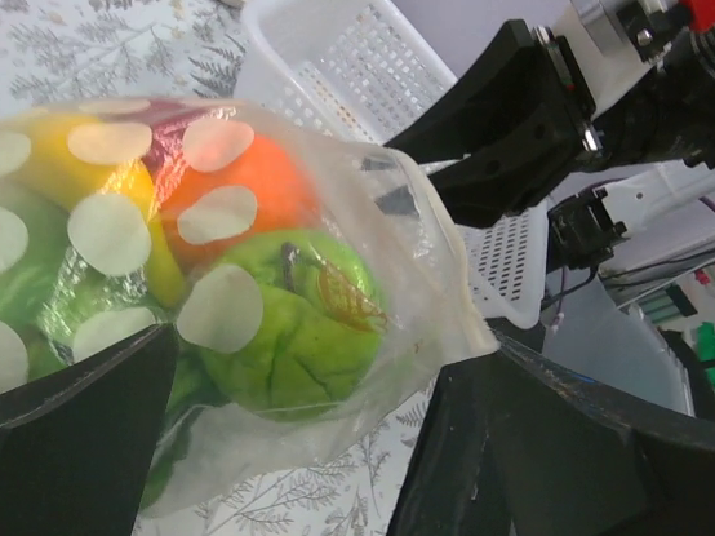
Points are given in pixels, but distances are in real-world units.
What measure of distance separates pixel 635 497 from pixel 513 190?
0.248m

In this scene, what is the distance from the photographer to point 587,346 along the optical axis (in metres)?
0.780

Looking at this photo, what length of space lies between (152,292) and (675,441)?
0.429ft

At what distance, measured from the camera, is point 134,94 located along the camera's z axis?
0.387 meters

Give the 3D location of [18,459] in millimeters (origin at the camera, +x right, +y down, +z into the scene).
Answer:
(-51, 29, 71)

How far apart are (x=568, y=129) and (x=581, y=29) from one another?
0.048 metres

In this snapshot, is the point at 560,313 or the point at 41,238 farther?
the point at 560,313

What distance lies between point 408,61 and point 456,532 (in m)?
0.472

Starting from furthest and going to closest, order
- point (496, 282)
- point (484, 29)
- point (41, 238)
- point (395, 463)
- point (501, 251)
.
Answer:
point (484, 29)
point (501, 251)
point (496, 282)
point (395, 463)
point (41, 238)

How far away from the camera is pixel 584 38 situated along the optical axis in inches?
9.88

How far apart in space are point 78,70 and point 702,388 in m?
1.137

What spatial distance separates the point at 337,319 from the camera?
153 millimetres

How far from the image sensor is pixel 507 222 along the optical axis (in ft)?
1.950

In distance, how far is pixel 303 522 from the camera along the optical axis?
327 millimetres

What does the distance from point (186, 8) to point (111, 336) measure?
44.2cm

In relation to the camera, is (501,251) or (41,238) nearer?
(41,238)

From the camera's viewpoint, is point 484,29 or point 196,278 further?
point 484,29

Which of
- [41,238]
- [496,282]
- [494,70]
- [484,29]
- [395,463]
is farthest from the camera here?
[484,29]

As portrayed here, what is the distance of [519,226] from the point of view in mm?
573

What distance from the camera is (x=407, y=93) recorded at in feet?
1.915

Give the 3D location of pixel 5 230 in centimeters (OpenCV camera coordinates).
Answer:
(-9.8, -1.1, 13.4)

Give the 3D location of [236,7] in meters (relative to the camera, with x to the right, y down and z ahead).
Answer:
(-0.128, -0.275, 0.529)

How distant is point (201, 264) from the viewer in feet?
0.500
